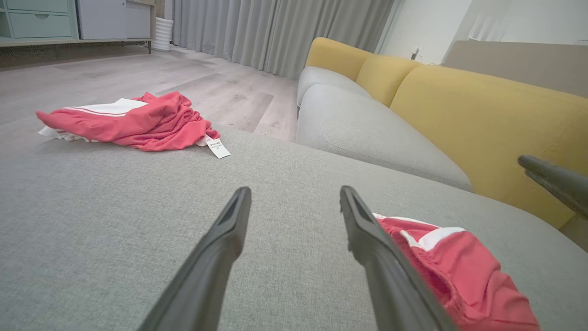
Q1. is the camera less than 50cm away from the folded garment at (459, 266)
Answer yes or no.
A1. yes

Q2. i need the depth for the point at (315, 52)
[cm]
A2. about 260.7cm

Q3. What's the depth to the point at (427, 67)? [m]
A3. about 1.359m

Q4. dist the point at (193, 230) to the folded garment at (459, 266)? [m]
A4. about 0.271m

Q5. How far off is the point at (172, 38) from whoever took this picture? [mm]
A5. about 3359mm

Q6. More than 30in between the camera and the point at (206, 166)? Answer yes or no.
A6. no

